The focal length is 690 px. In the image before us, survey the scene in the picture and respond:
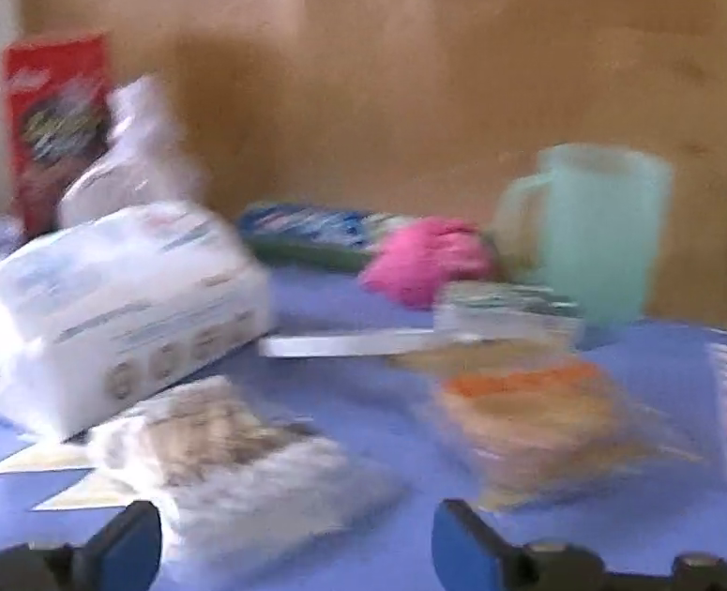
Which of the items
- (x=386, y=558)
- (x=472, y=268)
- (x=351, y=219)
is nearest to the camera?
(x=386, y=558)

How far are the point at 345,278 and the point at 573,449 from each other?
0.899ft

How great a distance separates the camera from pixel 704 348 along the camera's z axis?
1.231 ft

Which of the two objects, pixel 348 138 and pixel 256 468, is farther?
pixel 348 138

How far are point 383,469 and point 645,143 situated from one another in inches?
13.34

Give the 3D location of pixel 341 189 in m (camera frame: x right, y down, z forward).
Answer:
(-0.017, -0.089, 0.585)

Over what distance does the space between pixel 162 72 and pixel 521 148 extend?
13.33 inches

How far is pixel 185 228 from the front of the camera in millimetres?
350

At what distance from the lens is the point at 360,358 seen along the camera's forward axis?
1.170 ft

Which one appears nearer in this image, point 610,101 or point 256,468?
point 256,468

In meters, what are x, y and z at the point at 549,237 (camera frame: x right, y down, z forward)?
(0.116, -0.037, 0.428)

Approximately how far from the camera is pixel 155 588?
19.6 cm

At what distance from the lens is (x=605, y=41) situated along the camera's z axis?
0.46 meters

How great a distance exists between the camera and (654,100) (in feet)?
1.51

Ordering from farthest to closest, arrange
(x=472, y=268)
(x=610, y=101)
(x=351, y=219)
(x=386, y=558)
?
(x=351, y=219), (x=610, y=101), (x=472, y=268), (x=386, y=558)

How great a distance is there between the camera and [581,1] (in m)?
0.46

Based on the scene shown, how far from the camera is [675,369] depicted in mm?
349

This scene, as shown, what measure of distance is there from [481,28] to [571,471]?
0.37 metres

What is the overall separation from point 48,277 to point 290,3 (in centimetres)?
36.0

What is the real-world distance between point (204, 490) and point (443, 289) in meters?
0.23

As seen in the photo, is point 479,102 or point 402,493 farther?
point 479,102

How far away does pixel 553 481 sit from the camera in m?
0.23

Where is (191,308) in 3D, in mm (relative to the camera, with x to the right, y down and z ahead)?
(-81, 6, 326)
